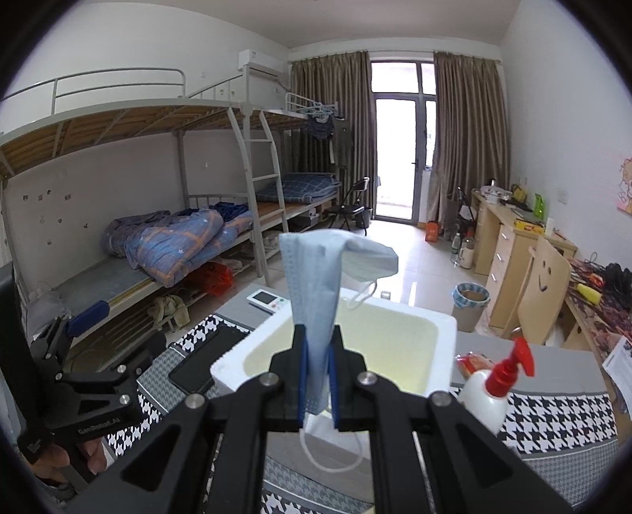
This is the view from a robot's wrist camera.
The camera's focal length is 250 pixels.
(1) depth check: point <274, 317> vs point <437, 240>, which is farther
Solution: Point <437, 240>.
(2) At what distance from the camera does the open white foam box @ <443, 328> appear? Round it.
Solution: 20 centimetres.
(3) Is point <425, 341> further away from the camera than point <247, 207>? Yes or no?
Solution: No.
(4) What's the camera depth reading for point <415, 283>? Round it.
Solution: 196 centimetres.
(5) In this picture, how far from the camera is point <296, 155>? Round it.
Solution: 370 centimetres.
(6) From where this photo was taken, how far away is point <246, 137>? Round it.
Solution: 161 centimetres.
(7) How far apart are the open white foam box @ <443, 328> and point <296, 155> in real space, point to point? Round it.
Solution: 392 centimetres.
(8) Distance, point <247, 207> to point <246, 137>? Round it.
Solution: 57 centimetres.
